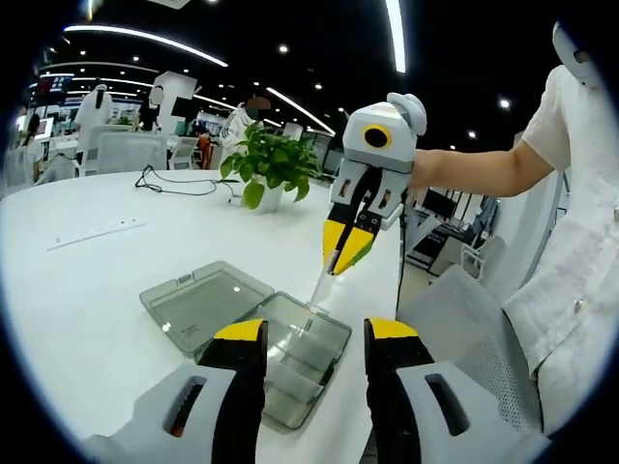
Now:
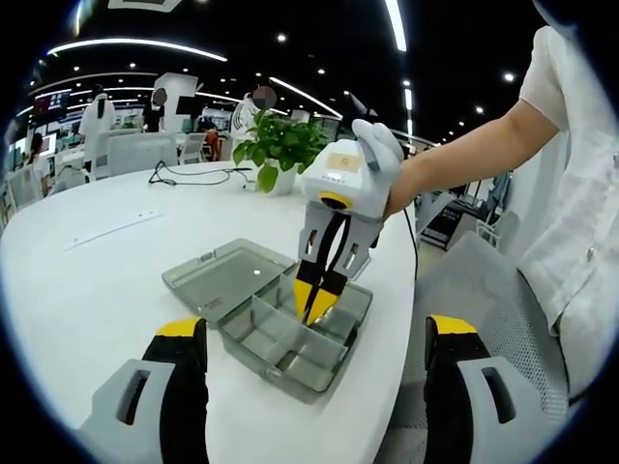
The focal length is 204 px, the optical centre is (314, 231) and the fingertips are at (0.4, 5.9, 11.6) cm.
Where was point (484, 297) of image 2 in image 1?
[465, 335]
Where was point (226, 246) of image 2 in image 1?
[206, 269]
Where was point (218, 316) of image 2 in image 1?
[194, 345]
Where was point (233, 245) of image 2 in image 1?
[213, 267]
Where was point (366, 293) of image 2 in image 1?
[344, 328]
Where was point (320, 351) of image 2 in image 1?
[296, 384]
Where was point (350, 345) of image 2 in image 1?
[325, 383]
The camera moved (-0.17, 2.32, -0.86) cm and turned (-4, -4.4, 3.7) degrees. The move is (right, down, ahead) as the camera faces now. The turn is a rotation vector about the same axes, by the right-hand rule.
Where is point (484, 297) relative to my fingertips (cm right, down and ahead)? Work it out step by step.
In image 1: (465, 335)
Lens distortion: too large to triangulate
Depth ≈ 20.1 cm
Right of the camera ≈ 23.9 cm
Down from the camera ≈ 9.3 cm
Offset = (right, down, depth) − fingertips = (23.9, 9.3, 20.1) − (0.4, 5.9, 11.6) = (23.5, 3.4, 8.5) cm
Between the fingers? no
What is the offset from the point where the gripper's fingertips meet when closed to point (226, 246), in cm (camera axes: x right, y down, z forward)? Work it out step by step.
In image 1: (206, 269)
Lens distortion: too large to triangulate
Depth ≈ 30.7 cm
Right of the camera ≈ -14.0 cm
Down from the camera ≈ 2.5 cm
Offset = (right, down, depth) − fingertips = (-14.0, 2.5, 30.7) − (0.4, 5.9, 11.6) = (-14.4, -3.4, 19.1) cm
Between the fingers? no
